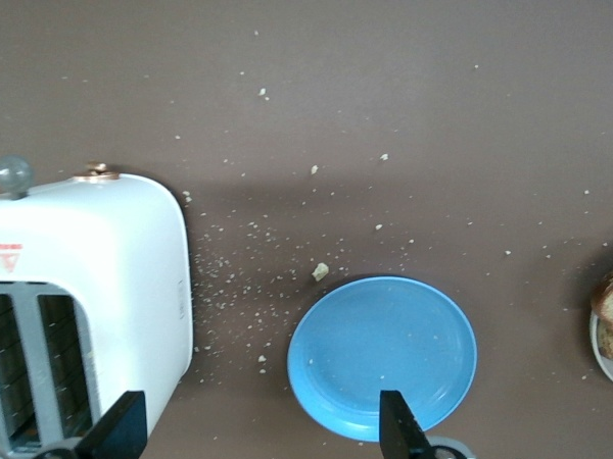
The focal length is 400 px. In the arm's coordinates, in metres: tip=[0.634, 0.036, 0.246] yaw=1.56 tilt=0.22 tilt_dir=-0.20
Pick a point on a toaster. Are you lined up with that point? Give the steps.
Toaster: at (112, 296)
Going straight down, the gripper lands at: (289, 236)
Error right in the image ≈ -0.110 m
Error up in the image ≈ 0.003 m
Image right, in the arm's axes = (cos(yaw), sin(yaw)) = (cos(1.56), sin(1.56)) = (0.011, 1.000)
Image up, in the arm's axes = (-sin(yaw), cos(yaw)) = (-1.000, 0.011)
Move = error right × image right + error up × image up = -0.110 × (0.011, 1.000) + 0.003 × (-1.000, 0.011) = (-0.004, -0.110) m
Target = tip + move = (0.634, 0.036) + (-0.004, -0.110) = (0.630, -0.074) m
Length of the move = √((-0.004)² + (-0.110)²) = 0.110 m
Lined up (within 0.02 m)? 0.110 ≥ 0.02, so no
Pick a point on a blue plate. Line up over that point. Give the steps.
Blue plate: at (380, 334)
Going straight down, the gripper lands at: (289, 236)
Error right in the image ≈ 0.096 m
Error up in the image ≈ -0.109 m
Image right, in the arm's axes = (cos(yaw), sin(yaw)) = (cos(1.56), sin(1.56)) = (0.011, 1.000)
Image up, in the arm's axes = (-sin(yaw), cos(yaw)) = (-1.000, 0.011)
Move = error right × image right + error up × image up = 0.096 × (0.011, 1.000) + (-0.109) × (-1.000, 0.011) = (0.110, 0.095) m
Target = tip + move = (0.634, 0.036) + (0.110, 0.095) = (0.744, 0.131) m
Length of the move = √(0.110² + 0.095²) = 0.145 m
Lined up before moving (within 0.02 m)? 0.145 ≥ 0.02, so no
